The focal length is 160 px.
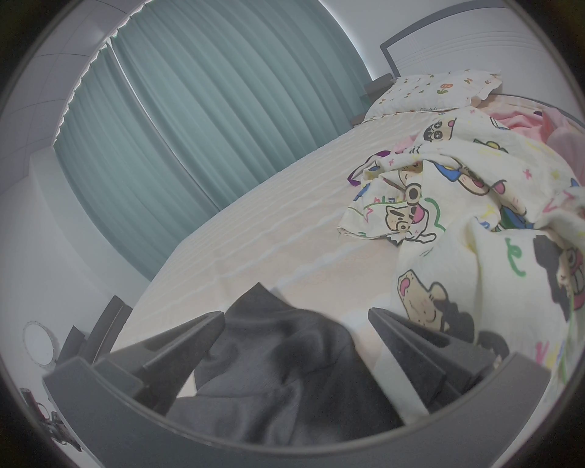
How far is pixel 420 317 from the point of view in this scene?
66 mm

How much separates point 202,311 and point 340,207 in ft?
0.902

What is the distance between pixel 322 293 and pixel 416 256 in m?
0.089

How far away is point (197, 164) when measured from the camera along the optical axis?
113.3cm

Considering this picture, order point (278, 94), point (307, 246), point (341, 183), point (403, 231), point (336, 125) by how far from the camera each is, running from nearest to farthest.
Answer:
point (403, 231) < point (307, 246) < point (341, 183) < point (278, 94) < point (336, 125)

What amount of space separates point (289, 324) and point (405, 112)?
831mm

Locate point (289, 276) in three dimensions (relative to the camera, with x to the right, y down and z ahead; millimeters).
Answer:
(-3, 50, 184)

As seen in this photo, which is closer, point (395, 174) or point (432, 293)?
point (432, 293)

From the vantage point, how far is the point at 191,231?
4.783 ft

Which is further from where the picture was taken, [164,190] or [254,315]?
[164,190]

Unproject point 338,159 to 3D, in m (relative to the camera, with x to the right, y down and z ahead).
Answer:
(0.141, -0.223, 0.436)

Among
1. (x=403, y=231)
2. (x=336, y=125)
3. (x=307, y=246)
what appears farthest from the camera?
(x=336, y=125)

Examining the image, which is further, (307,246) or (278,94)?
(278,94)

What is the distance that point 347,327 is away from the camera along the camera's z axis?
0.107 meters

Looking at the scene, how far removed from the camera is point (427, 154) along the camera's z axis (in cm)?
9.5

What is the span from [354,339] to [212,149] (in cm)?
143.0

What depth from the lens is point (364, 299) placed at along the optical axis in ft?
0.379

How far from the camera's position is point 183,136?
99.6cm

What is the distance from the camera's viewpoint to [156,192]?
121.5 centimetres

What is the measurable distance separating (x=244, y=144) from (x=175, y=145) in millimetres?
607

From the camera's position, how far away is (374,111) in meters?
0.660

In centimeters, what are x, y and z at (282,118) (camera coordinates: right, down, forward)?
(-7.5, -88.5, 104.7)

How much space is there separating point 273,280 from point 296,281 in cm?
3.4
